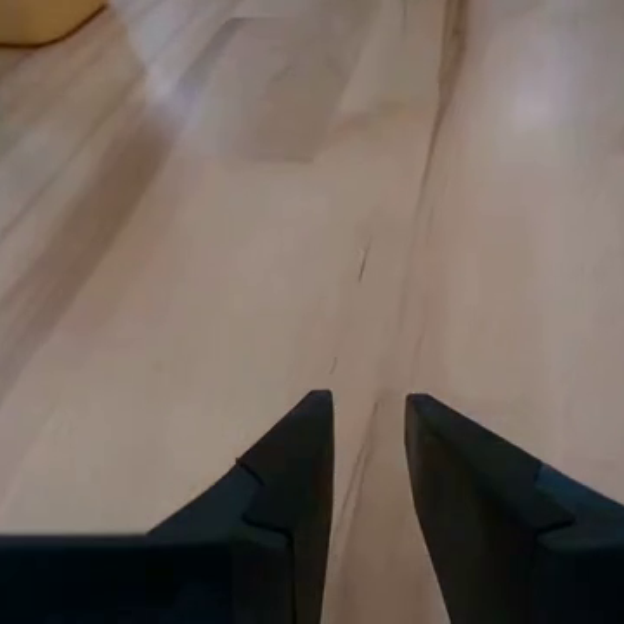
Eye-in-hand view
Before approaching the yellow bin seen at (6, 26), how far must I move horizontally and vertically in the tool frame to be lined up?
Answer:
left 20.1 cm; up 10.7 cm
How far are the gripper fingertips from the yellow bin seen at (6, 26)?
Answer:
36.3 cm
